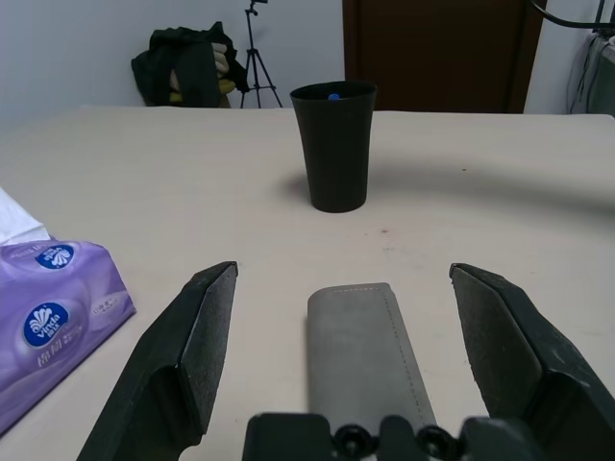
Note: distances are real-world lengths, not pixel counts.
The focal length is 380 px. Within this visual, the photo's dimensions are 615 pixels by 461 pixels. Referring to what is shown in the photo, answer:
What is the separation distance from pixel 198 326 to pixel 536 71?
2245 millimetres

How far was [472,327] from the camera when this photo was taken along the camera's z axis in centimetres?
10.2

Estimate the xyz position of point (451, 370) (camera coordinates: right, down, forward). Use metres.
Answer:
(0.083, 0.079, 0.217)

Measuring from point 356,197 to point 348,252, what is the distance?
7.8cm

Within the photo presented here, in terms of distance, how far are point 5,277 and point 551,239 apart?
1.279 feet

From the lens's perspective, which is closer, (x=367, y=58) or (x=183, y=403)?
(x=183, y=403)

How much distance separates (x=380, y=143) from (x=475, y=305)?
1.585 feet

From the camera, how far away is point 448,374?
0.21 meters

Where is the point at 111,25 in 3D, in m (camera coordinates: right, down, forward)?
(-0.815, -0.867, 1.558)

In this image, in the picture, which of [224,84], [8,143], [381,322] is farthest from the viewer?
[224,84]

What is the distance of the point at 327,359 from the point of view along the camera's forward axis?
0.20 meters

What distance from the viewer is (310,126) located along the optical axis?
33.8cm

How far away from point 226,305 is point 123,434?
0.05 m

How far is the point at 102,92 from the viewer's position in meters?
1.56

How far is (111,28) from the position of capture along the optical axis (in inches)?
61.43

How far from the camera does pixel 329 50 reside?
223.2 centimetres

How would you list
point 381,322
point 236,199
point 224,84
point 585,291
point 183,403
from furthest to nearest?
point 224,84 > point 236,199 > point 585,291 > point 381,322 > point 183,403

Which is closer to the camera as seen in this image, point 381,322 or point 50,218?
point 381,322

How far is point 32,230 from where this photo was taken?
0.834ft

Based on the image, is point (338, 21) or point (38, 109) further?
point (338, 21)

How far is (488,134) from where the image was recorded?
54.1 cm

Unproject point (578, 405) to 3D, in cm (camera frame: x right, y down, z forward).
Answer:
(4.9, 3.1, 6.7)

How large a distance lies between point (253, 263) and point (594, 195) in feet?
1.11
